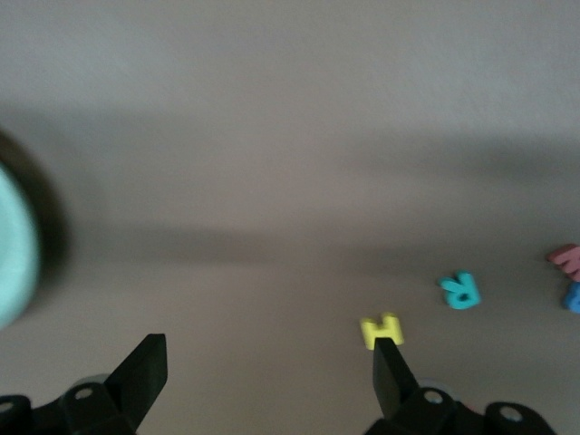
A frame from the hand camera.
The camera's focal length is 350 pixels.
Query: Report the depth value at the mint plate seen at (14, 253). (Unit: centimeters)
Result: Somewhere near 28.9 cm.
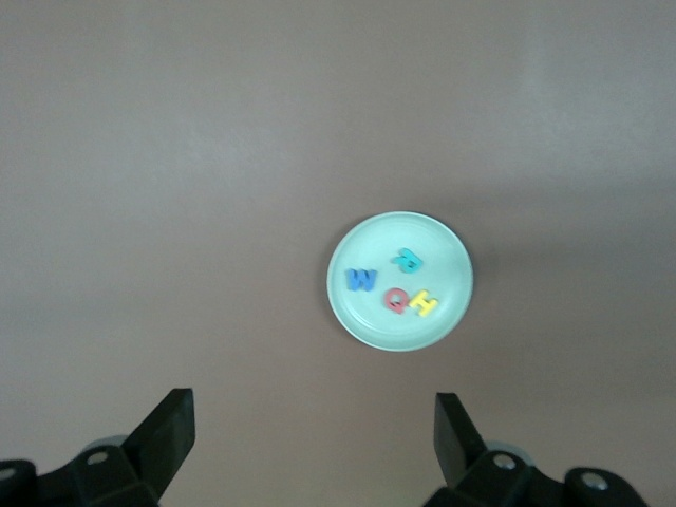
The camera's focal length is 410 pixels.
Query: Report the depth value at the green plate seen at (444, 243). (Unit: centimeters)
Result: Somewhere near 57.3 cm.
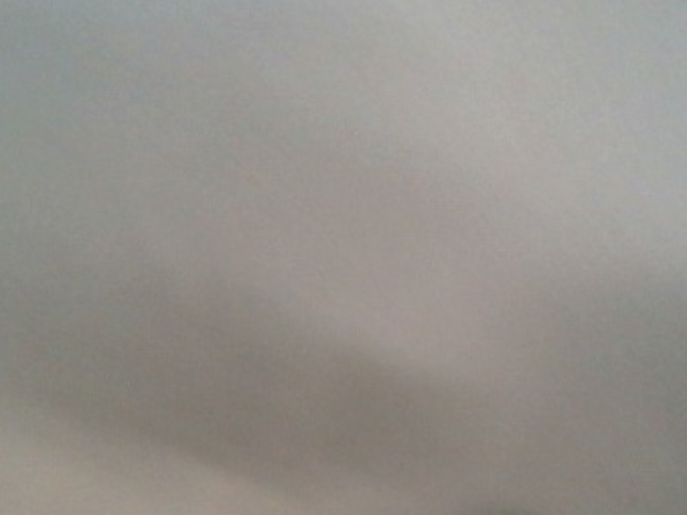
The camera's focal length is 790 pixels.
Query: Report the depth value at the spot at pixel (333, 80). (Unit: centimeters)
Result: Somewhere near 20.3 cm.
